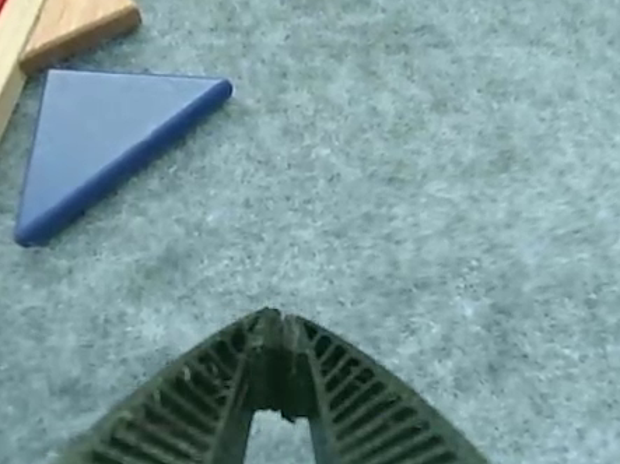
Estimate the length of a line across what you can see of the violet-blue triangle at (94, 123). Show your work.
Actual span ~ 3.5 cm
Edges: (53, 69), (133, 174)
Span in the image = sqrt((133 - 53)**2 + (174 - 69)**2) = 132 px
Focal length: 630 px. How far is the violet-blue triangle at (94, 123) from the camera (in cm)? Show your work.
Distance = focal length * actual span / span in the image = 630 * 3.5 / 132 = 16.7 cm
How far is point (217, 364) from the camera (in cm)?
10.7
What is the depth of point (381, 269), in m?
0.16
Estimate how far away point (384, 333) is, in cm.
15.3
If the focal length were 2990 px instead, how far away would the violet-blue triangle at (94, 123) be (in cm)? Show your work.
Distance = focal length * actual span / span in the image = 2990 * 3.5 / 132 = 79.3 cm
